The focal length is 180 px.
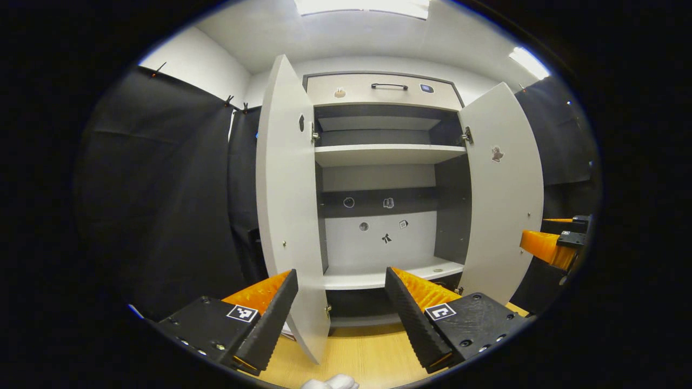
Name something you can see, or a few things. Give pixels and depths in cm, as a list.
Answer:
- shoe cabinet [384, 89]: 41.1 cm

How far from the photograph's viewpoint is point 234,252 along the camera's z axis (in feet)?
2.495

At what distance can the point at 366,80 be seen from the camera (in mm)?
413

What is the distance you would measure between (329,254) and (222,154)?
79.7cm

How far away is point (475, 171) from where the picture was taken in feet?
1.254

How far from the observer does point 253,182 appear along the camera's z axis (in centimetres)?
86.1

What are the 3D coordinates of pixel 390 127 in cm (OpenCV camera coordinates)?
(18.8, -32.5, 64.2)

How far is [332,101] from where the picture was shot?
1.351 ft

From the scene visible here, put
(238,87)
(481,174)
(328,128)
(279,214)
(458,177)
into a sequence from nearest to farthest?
(279,214) → (481,174) → (458,177) → (328,128) → (238,87)

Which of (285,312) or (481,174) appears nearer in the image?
(285,312)

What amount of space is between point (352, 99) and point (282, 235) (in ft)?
1.415

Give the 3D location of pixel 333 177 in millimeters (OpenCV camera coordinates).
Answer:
(-43, -90, 683)

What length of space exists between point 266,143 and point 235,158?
0.861 meters

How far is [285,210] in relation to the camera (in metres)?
0.227

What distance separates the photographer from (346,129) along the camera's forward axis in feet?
2.182

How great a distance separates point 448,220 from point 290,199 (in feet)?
1.952

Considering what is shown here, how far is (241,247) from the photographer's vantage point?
0.820m

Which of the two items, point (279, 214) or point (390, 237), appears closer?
point (279, 214)
